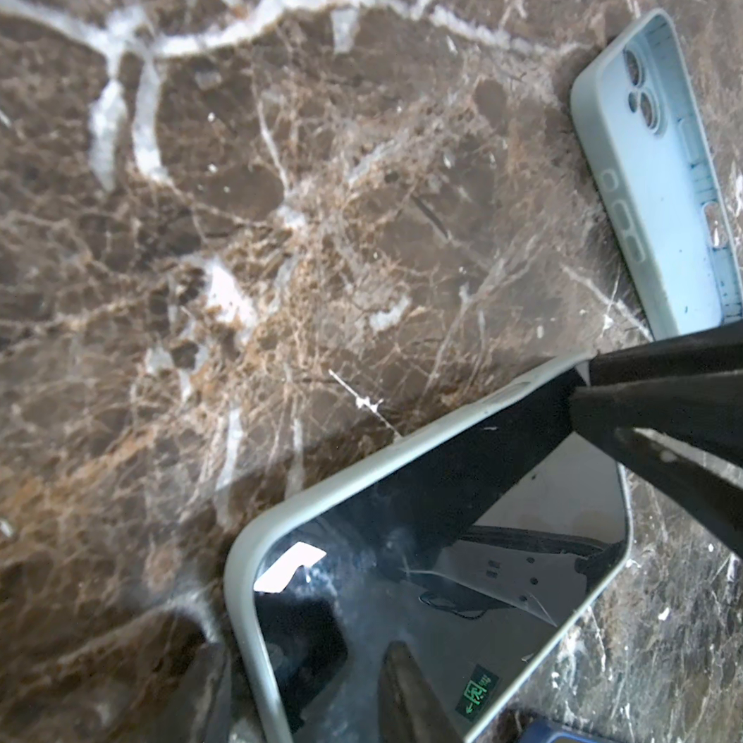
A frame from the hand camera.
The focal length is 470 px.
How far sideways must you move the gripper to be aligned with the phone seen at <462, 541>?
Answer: Right: 43 millimetres.
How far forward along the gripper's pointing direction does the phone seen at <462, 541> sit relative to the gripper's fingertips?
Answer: 34 millimetres.
